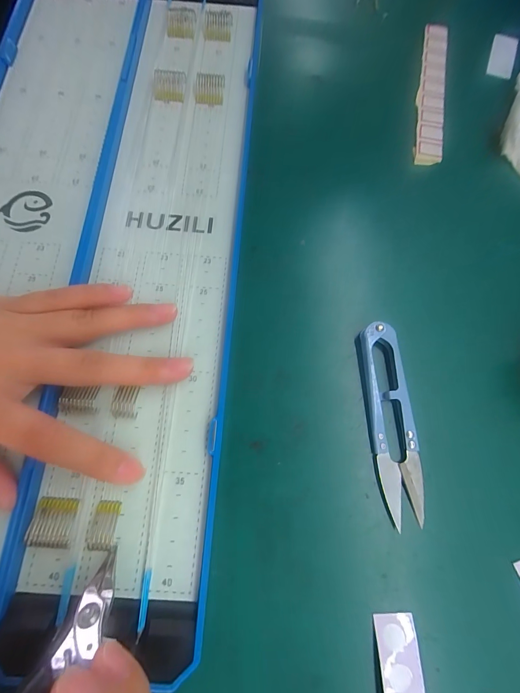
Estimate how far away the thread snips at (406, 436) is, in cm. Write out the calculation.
Opposite edges: (383, 322), (421, 528)
True span ~ 11.0 cm
Span in the image = sqrt((421 - 383)**2 + (528 - 322)**2) = 209 px
Focal length ~ 320 px
Distance from the camera = focal length * true span / span in the image = 320 * 11.0 / 209 = 16.8 cm
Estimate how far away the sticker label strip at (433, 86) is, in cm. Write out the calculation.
Opposite edges: (433, 24), (426, 166)
True span ~ 10.3 cm
Span in the image = sqrt((433 - 426)**2 + (166 - 24)**2) = 142 px
Distance from the camera = focal length * true span / span in the image = 320 * 10.3 / 142 = 23.2 cm
